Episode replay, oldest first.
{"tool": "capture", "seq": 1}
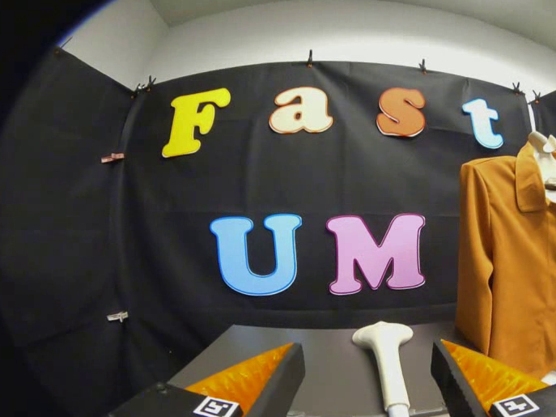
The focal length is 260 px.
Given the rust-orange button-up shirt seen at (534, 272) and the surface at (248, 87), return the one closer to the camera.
rust-orange button-up shirt seen at (534, 272)
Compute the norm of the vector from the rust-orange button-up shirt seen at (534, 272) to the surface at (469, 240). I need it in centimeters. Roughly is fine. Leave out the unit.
16
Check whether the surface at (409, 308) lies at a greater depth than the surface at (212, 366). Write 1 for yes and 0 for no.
1
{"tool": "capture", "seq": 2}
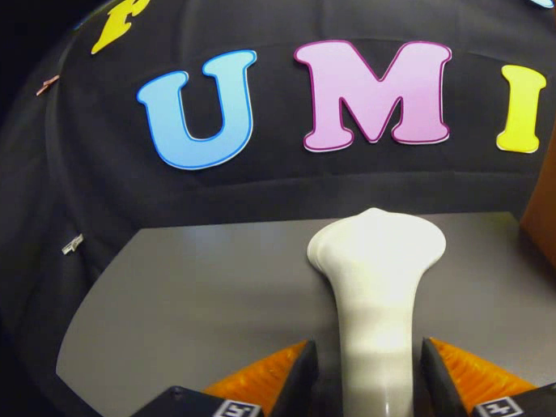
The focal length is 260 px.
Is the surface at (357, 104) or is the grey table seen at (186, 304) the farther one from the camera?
surface at (357, 104)
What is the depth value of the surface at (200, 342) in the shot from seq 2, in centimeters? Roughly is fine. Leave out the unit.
18
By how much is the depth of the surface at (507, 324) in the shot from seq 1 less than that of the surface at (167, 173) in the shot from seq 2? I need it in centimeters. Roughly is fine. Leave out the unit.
40
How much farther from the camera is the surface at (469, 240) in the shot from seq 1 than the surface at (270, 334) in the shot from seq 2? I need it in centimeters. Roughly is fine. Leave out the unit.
19
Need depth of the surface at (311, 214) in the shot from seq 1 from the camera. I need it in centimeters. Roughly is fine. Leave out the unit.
93
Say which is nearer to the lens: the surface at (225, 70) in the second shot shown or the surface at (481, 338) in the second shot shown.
surface at (481, 338) in the second shot shown
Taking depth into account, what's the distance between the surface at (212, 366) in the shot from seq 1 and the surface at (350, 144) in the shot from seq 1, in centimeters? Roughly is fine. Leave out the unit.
90
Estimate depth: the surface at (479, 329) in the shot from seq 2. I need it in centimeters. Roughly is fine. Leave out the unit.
12
